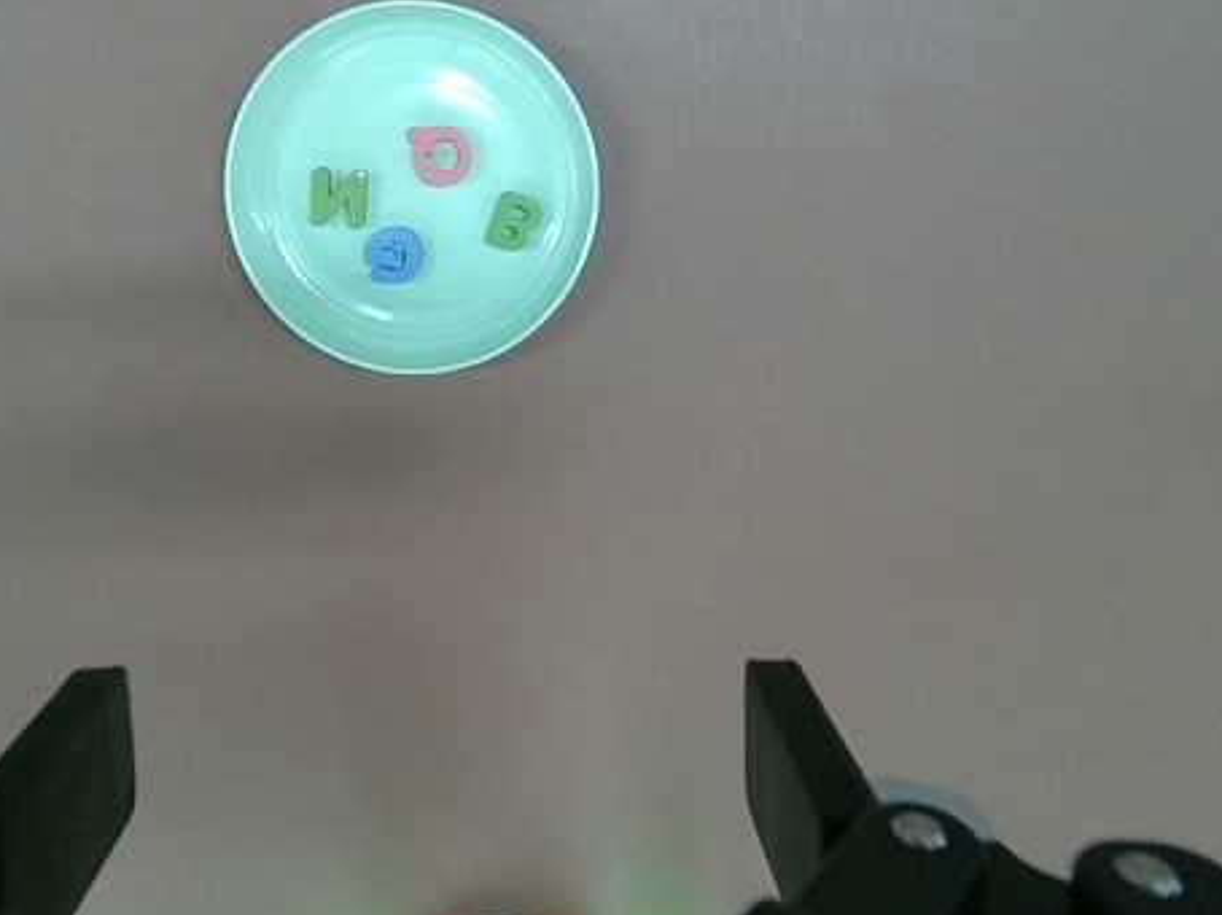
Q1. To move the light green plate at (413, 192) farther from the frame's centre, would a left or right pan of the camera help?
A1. right

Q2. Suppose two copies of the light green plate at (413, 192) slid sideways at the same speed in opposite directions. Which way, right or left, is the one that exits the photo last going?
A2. right

